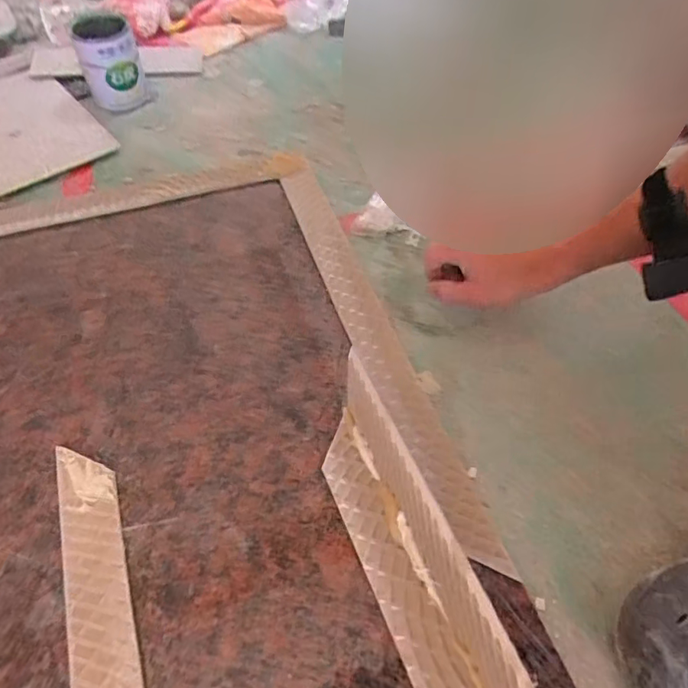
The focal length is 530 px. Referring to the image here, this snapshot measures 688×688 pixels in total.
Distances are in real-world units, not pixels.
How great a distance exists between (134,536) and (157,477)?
54mm

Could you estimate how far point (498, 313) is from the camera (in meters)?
0.589

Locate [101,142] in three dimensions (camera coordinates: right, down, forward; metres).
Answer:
(-0.378, -0.313, 0.822)

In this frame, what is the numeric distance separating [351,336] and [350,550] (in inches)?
8.70

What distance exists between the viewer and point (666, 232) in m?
0.456

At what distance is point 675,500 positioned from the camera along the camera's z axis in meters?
0.479

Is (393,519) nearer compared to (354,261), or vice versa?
(393,519)

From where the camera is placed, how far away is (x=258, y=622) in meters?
0.410

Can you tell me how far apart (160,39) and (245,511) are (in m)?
0.974

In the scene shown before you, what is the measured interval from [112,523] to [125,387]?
0.141 metres

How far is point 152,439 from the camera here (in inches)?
19.84

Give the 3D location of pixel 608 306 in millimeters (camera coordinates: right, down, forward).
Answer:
(307, -43, 613)

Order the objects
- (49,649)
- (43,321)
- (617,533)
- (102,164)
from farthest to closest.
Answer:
(102,164)
(43,321)
(617,533)
(49,649)

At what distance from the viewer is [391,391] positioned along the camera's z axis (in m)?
0.526

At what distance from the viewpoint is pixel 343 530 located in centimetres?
45.2

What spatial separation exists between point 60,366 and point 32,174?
39.3cm

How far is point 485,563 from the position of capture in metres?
0.435

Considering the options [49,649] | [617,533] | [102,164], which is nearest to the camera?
[49,649]

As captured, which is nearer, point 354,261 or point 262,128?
point 354,261

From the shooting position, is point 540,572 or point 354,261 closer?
point 540,572

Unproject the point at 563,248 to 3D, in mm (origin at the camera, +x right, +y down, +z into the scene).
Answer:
(211, -92, 509)

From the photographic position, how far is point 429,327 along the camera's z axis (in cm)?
59.9

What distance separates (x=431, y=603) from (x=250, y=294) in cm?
37.2
